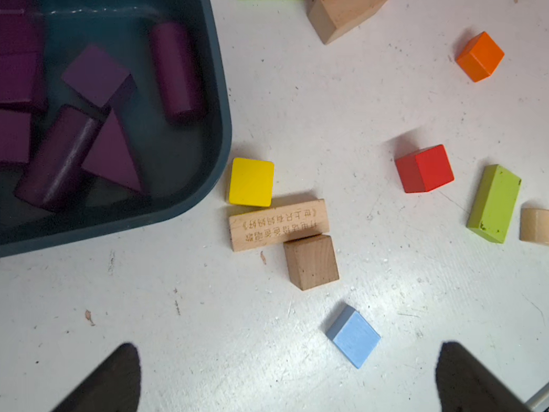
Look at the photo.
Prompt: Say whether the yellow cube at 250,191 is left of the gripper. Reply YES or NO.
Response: YES

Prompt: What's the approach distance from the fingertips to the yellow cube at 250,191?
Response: Roughly 145mm

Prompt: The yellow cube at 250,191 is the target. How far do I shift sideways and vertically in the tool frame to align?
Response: 26mm to the left / 36mm down

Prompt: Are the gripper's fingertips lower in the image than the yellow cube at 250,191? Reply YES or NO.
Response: YES

